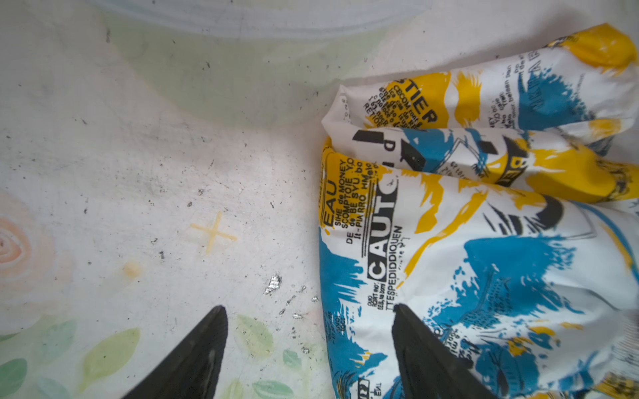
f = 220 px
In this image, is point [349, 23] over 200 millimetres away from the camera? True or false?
false

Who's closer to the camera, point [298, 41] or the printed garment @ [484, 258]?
the printed garment @ [484, 258]

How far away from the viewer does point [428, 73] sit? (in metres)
0.164 metres

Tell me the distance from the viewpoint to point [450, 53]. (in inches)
6.4 inches

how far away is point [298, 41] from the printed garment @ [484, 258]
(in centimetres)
17.0 centimetres

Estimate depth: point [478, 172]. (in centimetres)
13.1 centimetres

